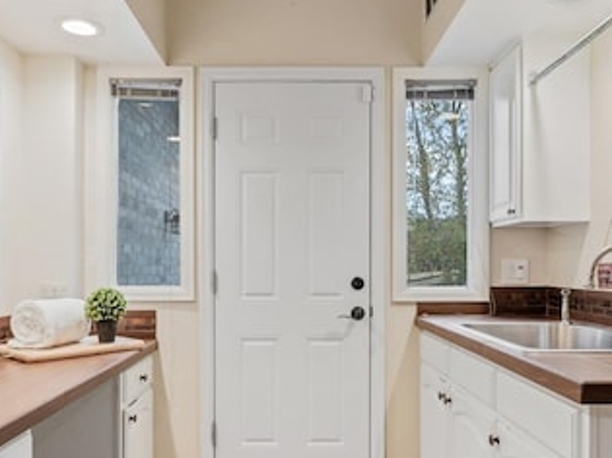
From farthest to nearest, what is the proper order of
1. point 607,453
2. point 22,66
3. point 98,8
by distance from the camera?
point 22,66, point 98,8, point 607,453

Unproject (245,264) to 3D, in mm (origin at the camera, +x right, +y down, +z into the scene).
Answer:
(-294, 180, 2828)

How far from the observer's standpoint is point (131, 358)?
224 cm

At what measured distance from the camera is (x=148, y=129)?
115 inches

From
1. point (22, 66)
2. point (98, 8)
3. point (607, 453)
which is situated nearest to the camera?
point (607, 453)

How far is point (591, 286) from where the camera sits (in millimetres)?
2223

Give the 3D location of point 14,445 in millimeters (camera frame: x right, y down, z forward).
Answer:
(-674, 502, 1307)

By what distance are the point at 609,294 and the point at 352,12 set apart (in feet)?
5.72

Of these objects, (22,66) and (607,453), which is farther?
(22,66)

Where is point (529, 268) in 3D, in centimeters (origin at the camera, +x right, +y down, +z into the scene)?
(109, 20, 286)

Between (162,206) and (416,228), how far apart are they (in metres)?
1.26

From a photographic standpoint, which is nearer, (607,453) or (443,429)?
(607,453)

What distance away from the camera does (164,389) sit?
278 cm

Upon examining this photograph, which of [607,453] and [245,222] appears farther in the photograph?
[245,222]

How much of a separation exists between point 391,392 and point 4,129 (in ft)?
6.97

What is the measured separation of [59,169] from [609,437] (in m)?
2.43

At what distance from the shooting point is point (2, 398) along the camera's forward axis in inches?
58.2

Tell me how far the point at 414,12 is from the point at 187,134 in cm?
126

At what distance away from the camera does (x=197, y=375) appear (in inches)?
110

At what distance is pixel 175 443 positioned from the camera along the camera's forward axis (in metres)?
2.78

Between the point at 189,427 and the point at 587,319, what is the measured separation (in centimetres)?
187

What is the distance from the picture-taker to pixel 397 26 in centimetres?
294

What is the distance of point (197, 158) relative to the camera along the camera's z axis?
9.38 ft
